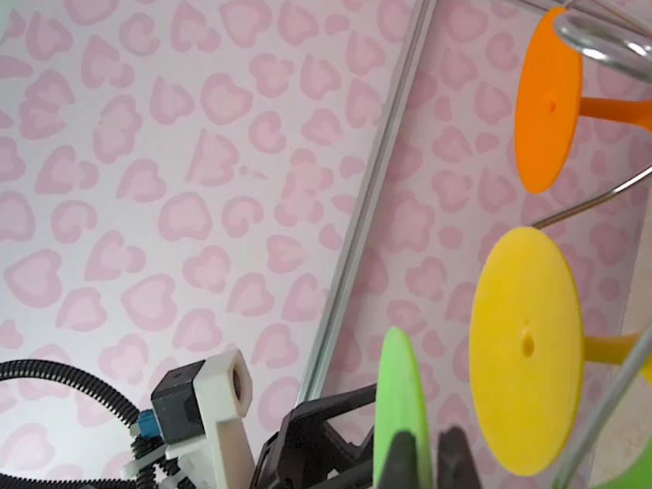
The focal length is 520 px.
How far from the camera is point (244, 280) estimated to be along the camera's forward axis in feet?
2.594

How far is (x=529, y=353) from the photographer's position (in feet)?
0.561

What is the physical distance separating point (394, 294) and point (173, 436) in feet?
1.596

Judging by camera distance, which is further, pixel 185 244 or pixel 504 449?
pixel 185 244

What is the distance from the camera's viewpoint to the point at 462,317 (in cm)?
78.0

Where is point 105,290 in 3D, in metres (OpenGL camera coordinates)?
(-0.292, -0.052, -0.801)

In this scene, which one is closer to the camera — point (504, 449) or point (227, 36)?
point (504, 449)

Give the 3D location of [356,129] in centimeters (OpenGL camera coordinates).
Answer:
(4.9, 16.4, -77.3)

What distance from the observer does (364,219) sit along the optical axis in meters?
0.753

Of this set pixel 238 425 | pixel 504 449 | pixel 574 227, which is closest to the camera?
pixel 504 449

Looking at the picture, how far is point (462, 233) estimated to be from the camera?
2.542 feet

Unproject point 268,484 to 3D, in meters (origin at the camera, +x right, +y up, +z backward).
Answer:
(-0.029, -0.129, -0.340)

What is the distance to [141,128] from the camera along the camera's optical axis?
790 millimetres

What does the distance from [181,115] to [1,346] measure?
36.6 cm

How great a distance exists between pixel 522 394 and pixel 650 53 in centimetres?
10.9

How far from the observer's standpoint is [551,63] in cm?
20.0

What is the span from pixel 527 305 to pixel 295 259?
2.045 feet

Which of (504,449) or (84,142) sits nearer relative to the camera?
(504,449)

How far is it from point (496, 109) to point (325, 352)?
1.390 ft

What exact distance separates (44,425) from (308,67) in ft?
1.875

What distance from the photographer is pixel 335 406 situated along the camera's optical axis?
14.85 inches

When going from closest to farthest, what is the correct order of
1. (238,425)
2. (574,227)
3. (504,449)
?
(504,449), (238,425), (574,227)

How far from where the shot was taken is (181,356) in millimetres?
799
